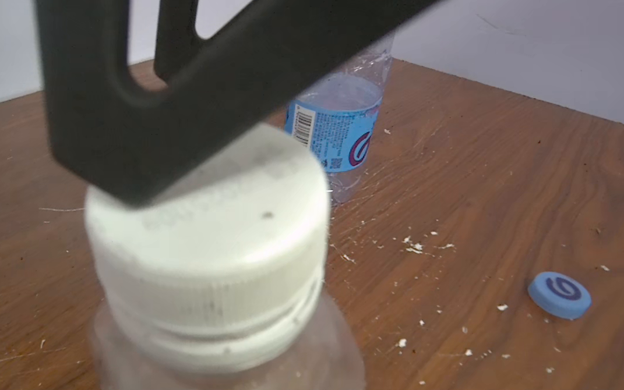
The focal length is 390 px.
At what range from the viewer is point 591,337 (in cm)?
29.0

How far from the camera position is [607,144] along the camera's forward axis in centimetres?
53.4

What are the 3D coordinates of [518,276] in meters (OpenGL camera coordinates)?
(0.143, -0.057, -0.325)

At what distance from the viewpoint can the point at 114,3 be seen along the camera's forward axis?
4.6cm

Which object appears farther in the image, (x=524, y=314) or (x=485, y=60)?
(x=485, y=60)

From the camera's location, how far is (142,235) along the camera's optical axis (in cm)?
5.6

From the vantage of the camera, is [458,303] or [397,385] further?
[458,303]

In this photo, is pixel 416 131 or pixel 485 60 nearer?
pixel 416 131

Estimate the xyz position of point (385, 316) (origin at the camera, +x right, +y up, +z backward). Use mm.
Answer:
(45, -75, -269)

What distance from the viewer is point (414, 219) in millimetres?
360

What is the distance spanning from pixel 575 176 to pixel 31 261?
504 millimetres

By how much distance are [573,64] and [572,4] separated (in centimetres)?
6.6

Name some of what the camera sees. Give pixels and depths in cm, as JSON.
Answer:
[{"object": "blue cap", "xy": [559, 293], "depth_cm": 30.6}, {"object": "blue-labelled bottle", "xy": [341, 127], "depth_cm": 31.4}, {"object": "white cap", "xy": [207, 241], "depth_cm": 5.7}]

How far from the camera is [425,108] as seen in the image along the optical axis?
55.4cm

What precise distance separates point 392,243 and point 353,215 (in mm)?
39

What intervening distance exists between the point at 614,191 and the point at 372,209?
0.240 meters

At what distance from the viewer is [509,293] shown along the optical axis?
30.8cm

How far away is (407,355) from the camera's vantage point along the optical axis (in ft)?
0.813
